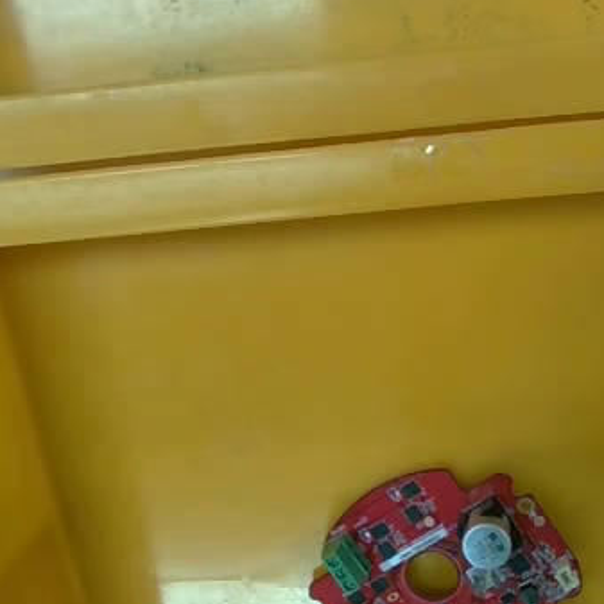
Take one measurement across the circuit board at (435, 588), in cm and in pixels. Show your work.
True size ≈ 8.4 cm
Endpoints: (320, 577), (559, 601)
Size in pixels = sqrt((559 - 320)^2 + (601 - 577)^2) = 240 px
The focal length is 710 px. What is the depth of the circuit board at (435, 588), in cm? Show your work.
Distance from the camera = focal length * true size / size in pixels = 710 * 8.4 / 240 = 24.9 cm
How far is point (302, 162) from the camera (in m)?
0.15
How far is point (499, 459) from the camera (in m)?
0.24
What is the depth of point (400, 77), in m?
0.14
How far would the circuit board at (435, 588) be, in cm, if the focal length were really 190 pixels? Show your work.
Distance from the camera = focal length * true size / size in pixels = 190 * 8.4 / 240 = 6.7 cm
